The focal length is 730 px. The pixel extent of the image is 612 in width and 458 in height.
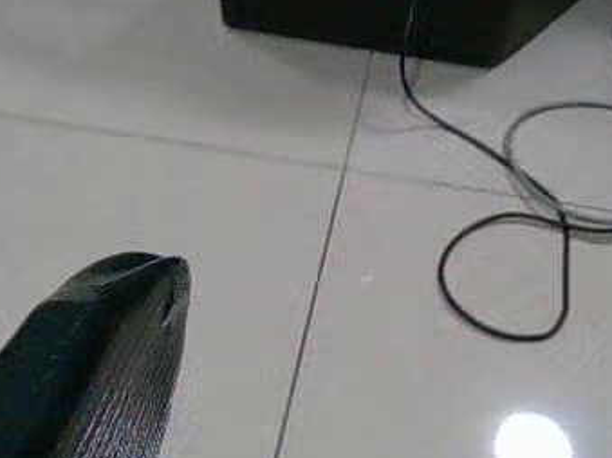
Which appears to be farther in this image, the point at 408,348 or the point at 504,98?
the point at 504,98

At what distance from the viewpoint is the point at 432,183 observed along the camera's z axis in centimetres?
86.9

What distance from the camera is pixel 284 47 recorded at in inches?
39.97

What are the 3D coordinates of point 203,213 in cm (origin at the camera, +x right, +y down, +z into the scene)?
(-11.6, -1.7, 84.5)

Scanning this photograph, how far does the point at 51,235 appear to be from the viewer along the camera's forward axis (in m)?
0.83

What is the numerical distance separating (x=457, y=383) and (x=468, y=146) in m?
0.32

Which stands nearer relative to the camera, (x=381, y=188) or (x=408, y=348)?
(x=408, y=348)

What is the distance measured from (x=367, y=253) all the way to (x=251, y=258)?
0.414 ft

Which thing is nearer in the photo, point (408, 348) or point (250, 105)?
point (408, 348)

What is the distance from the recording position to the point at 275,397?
710 mm

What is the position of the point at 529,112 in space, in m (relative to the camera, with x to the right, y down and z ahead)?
(0.291, -0.152, 0.936)

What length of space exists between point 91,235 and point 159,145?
14.4cm

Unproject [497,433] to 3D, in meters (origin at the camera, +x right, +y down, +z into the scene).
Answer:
(0.180, 0.193, 0.682)

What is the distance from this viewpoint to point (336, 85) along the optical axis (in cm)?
97.0

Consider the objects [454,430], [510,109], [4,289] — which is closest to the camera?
[454,430]

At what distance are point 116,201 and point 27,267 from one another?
117mm

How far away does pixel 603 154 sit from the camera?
893mm

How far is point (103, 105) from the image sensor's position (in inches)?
37.17

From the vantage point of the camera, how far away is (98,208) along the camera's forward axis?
0.85 meters

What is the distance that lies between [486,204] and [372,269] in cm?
16.4

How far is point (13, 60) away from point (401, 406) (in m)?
0.68

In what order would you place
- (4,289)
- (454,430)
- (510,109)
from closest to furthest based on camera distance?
(454,430) → (4,289) → (510,109)

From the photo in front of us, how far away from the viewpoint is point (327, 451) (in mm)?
677
